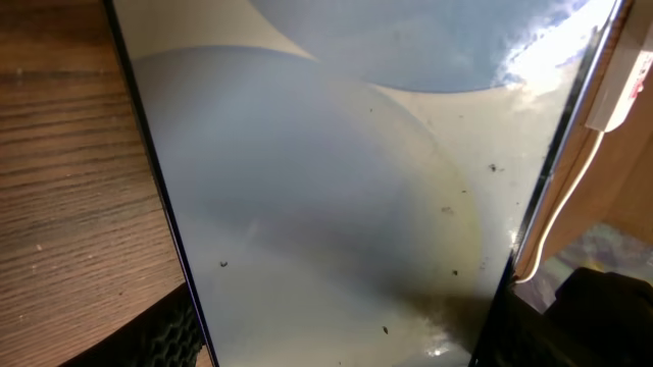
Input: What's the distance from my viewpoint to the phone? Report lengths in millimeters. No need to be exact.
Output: approximately 61 millimeters
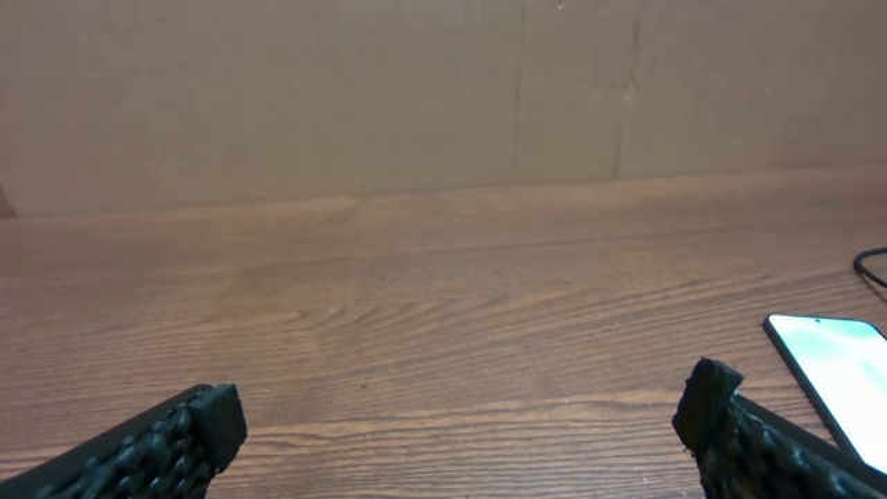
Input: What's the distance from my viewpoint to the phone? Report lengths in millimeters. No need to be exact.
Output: approximately 324 millimeters
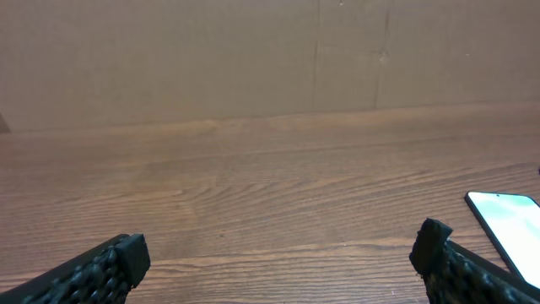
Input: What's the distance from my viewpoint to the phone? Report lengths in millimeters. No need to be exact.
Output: approximately 324 millimeters
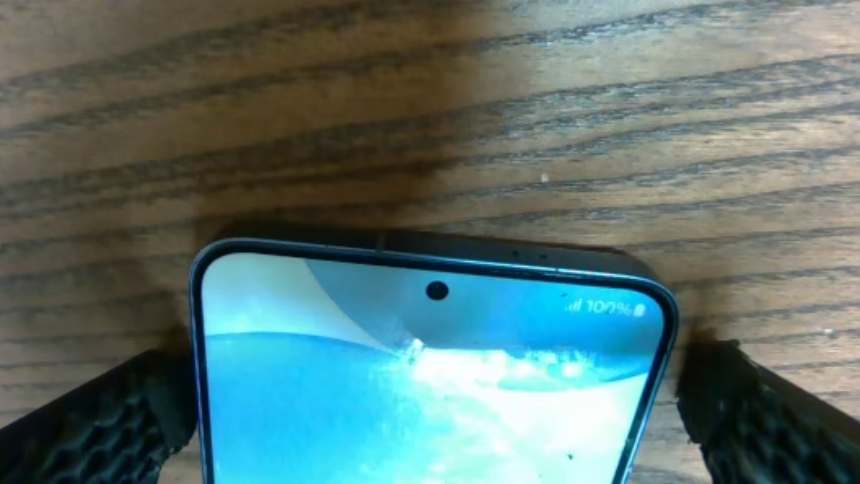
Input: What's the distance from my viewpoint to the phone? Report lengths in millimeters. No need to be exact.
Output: approximately 88 millimeters
